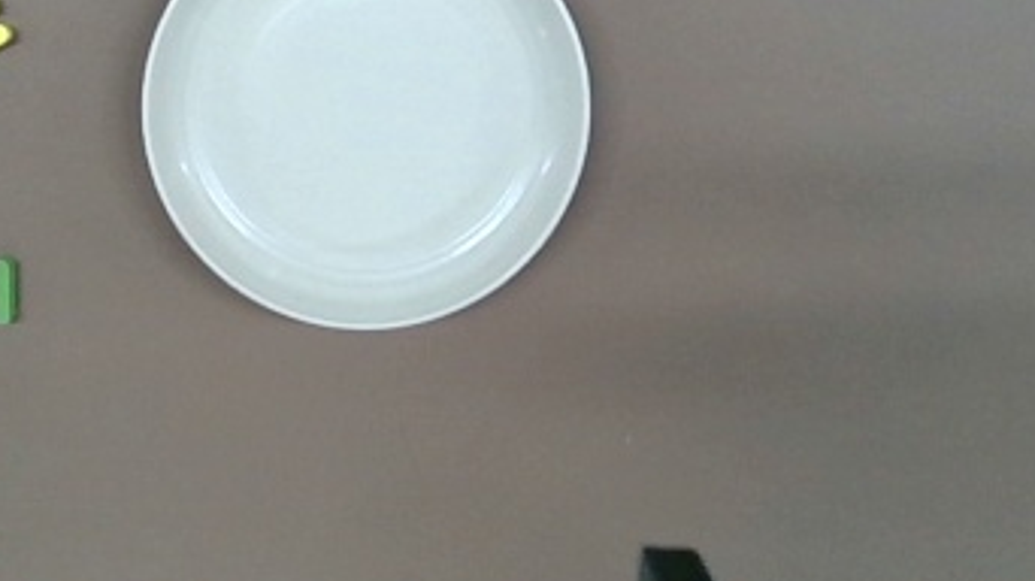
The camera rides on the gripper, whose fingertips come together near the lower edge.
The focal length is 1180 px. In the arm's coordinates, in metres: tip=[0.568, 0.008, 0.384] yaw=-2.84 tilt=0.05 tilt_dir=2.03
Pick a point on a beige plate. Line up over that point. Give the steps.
Beige plate: pixel (367, 107)
Going straight down, the gripper lands at: (341, 141)
Offset right in the image: about 0.012 m
Offset up in the image: about 0.015 m
Image right, in the arm's axes = (cos(yaw), sin(yaw)) = (cos(-2.84), sin(-2.84)) = (-0.955, -0.297)
Image up, in the arm's axes = (-sin(yaw), cos(yaw)) = (0.297, -0.955)
Move = offset right * image right + offset up * image up = 0.012 * (-0.955, -0.297) + 0.015 * (0.297, -0.955) = (-0.007, -0.018) m
Target = tip + move = (0.568, 0.008) + (-0.007, -0.018) = (0.561, -0.010) m
Distance to move = sqrt((-0.007)^2 + (-0.018)^2) = 0.019 m
Lined up already (within 0.02 m)? 0.019 < 0.02, so yes
